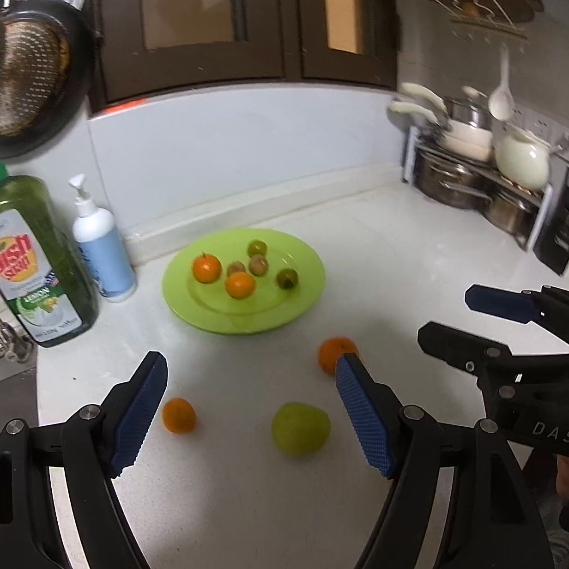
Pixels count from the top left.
Input: To approach the small orange at (332, 348) from the side facing the large orange at (240, 284), do I come in from the left or right, in the camera view?
A. left
B. right
Output: A. left
Input: If I want to set a napkin beside the dish soap bottle at (96, 234) on the side away from the large orange at (240, 284), which side of the dish soap bottle at (96, 234) is that in the image, right or left?
A. left
B. right
Output: A. left
Input: Which way in the image would the dish soap bottle at (96, 234) need to slide to cover the small orange at (332, 348), right or left?
A. left
B. right
Output: B. right
